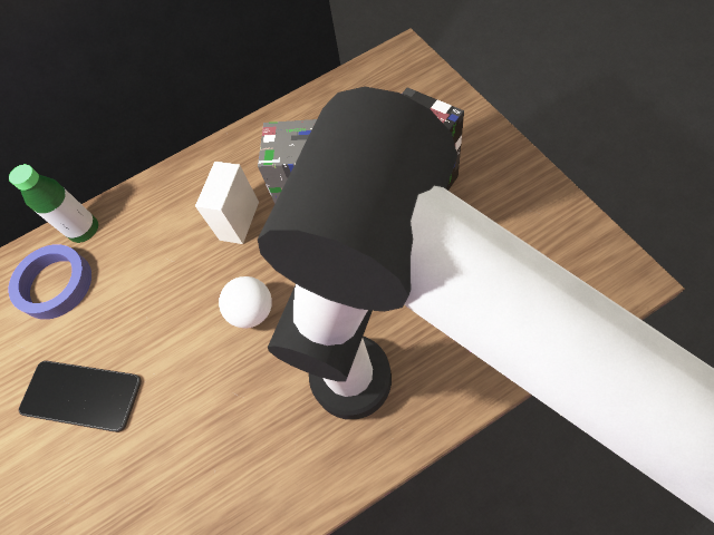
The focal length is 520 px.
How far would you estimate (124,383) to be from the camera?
652mm

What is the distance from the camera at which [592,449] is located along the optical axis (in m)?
1.201

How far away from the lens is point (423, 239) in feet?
0.720

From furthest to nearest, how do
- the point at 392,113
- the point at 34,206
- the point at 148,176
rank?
the point at 148,176, the point at 34,206, the point at 392,113

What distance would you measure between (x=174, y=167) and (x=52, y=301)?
0.854ft

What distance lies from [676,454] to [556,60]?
1.789 metres

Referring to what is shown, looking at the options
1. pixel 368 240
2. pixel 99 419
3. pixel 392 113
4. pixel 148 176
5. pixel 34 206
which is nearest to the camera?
pixel 368 240

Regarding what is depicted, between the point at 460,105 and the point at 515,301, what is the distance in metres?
0.647

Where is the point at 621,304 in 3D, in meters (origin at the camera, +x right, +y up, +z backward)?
(0.320, -0.045, -0.632)

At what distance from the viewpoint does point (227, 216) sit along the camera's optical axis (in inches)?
26.45

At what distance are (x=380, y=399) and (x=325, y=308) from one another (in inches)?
11.53

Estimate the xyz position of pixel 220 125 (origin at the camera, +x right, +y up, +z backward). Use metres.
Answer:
(-0.335, 0.349, -1.280)

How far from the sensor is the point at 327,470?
0.586 m

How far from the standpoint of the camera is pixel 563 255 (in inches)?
26.34

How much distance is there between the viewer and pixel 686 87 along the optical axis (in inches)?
64.04

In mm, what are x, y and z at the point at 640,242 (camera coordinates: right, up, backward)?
(769, 68, -1415)

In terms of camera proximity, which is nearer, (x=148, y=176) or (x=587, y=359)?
(x=587, y=359)

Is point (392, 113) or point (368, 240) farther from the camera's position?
point (392, 113)

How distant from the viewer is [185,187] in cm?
79.0

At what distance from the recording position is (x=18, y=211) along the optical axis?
116.0 cm

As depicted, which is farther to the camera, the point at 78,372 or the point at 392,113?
the point at 78,372

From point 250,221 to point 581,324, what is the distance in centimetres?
59.0

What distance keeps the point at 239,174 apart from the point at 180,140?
0.652 meters
